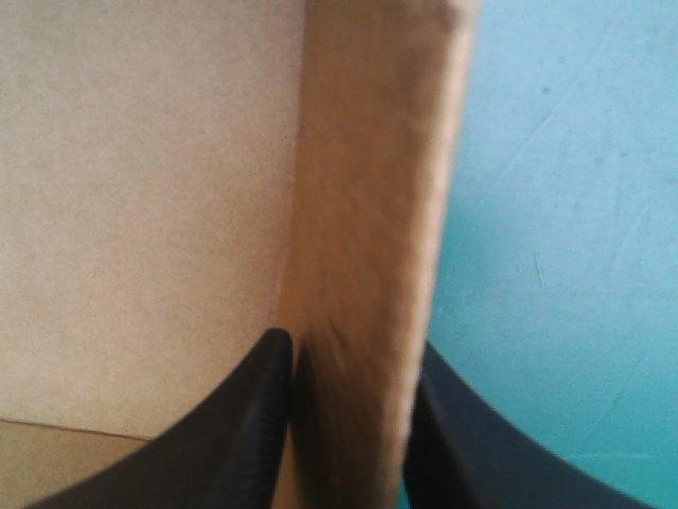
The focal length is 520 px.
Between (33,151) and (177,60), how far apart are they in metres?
0.06

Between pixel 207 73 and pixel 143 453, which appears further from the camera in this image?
pixel 207 73

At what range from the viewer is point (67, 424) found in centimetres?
19.0

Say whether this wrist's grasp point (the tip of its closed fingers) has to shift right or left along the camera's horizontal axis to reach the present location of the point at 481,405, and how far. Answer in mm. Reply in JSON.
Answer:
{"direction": "right", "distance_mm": 23}

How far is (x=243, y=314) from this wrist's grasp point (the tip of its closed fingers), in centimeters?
6.4

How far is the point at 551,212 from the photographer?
163mm

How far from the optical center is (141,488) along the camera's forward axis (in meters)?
0.06

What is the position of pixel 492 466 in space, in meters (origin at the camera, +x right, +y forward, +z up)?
(0.020, 0.070, -0.031)

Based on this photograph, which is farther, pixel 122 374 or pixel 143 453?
pixel 122 374

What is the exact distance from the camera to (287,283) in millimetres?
163

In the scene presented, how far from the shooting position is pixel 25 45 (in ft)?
0.53

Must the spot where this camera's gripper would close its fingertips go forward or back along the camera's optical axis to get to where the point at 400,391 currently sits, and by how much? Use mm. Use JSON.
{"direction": "back", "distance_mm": 34}

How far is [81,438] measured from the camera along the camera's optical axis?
0.19m

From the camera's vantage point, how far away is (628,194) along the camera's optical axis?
0.16m

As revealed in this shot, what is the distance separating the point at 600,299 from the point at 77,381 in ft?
0.59

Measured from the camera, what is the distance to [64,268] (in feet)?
0.58

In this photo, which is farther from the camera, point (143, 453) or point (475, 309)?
point (475, 309)

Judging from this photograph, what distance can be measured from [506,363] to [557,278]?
0.108 feet

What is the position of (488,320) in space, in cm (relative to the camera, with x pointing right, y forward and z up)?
(5.0, 17.3, -3.0)

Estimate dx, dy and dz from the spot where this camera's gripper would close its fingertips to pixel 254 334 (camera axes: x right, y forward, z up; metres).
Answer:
(-0.029, 0.056, -0.003)

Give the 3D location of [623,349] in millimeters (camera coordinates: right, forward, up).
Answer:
(93, 172, -39)

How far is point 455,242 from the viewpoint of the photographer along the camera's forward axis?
0.548 ft

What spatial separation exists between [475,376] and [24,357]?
0.16 meters

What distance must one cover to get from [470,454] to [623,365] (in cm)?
12.7

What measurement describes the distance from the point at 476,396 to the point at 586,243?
95mm
